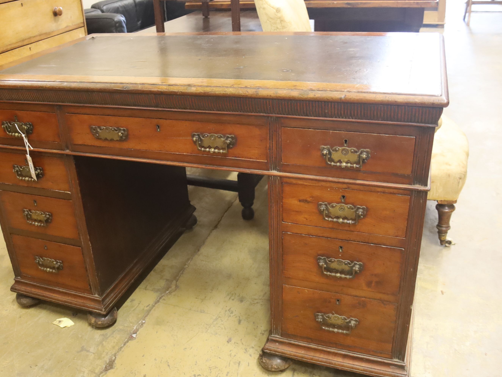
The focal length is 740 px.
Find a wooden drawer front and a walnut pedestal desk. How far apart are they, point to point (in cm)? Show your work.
Wooden drawer front: pixel (170, 134), depth ≈ 188.0 cm
Walnut pedestal desk: pixel (223, 121), depth ≈ 181.5 cm
Offset across the image ≈ 13.7 cm
Depth offset = 188.0 - 181.5 = 6.5 cm
Total distance = sqrt(offset across the image^2 + depth offset^2) = sqrt(13.7^2 + 6.5^2) = 15.2 cm
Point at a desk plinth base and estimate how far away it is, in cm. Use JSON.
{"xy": [345, 361], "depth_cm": 195.7}
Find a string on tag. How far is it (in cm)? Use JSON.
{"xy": [27, 154], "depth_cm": 206.3}
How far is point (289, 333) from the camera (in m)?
2.011
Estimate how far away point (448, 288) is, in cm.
232.9
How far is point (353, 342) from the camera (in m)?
1.948
